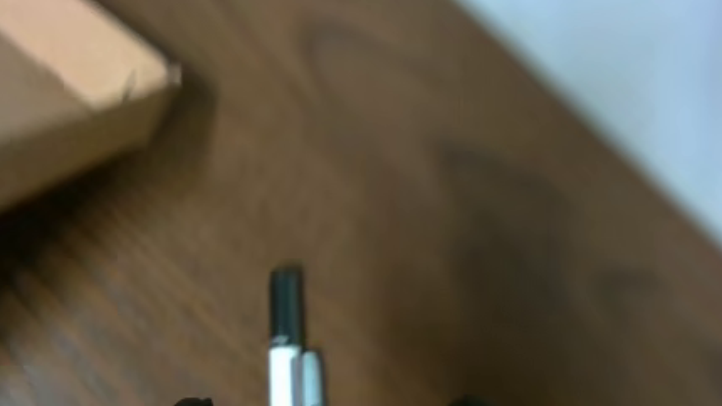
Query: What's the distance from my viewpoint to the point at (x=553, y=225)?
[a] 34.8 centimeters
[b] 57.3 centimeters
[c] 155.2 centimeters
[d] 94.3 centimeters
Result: [a]
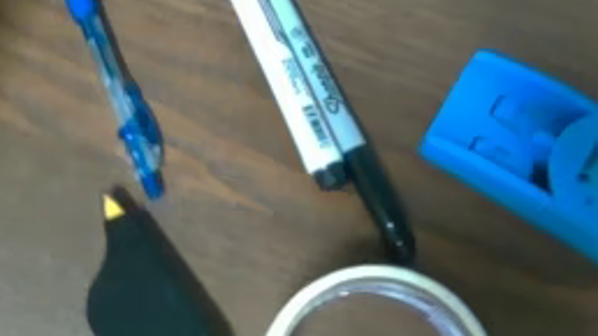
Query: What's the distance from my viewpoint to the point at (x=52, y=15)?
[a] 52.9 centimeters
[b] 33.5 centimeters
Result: [b]
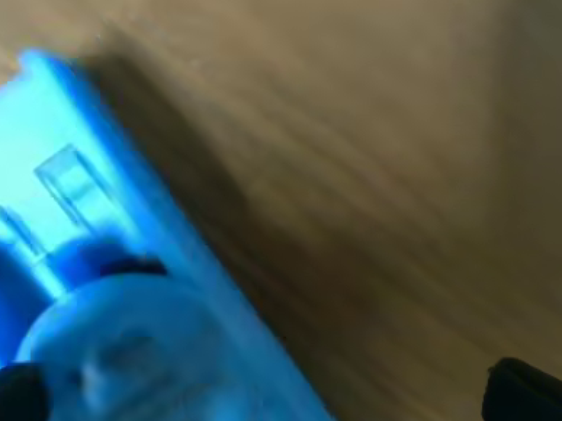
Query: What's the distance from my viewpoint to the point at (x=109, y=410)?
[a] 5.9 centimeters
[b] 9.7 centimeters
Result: [b]
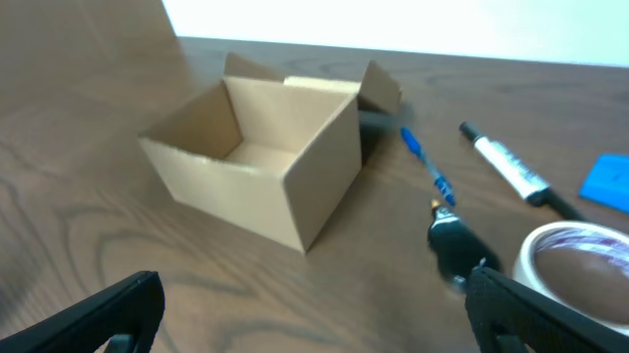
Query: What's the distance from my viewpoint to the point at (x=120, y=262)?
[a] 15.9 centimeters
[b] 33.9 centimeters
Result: [b]
